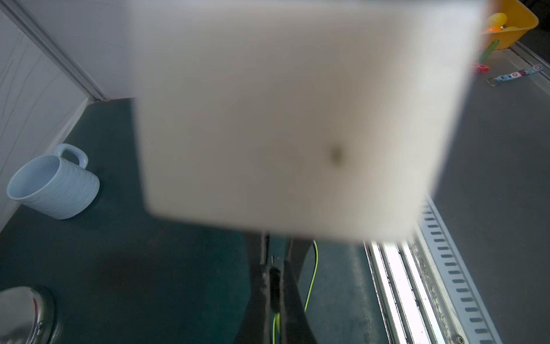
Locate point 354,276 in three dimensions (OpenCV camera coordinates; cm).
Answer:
(12.4, 15.2, 30.9)

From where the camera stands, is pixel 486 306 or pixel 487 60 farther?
pixel 487 60

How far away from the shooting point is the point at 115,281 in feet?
1.08

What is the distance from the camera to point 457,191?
1.189 feet

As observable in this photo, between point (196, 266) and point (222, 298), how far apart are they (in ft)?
0.22

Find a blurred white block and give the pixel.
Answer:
(298, 119)

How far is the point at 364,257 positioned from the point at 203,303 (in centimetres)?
26.4

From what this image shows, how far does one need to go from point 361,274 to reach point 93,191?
539 mm

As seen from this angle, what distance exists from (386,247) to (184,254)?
0.34 metres

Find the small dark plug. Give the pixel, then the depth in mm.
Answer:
(275, 281), 89 mm

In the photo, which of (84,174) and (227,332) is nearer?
(227,332)

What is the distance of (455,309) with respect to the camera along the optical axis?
28.0 centimetres

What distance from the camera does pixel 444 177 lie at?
377 mm

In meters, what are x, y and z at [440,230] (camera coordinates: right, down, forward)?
(0.276, 0.091, 0.331)

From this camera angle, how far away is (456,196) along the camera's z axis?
35.7cm

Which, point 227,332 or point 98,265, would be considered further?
point 98,265

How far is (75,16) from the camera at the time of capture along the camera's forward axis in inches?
17.48

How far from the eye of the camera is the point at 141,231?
369 mm

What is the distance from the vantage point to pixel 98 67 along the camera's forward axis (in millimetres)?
539
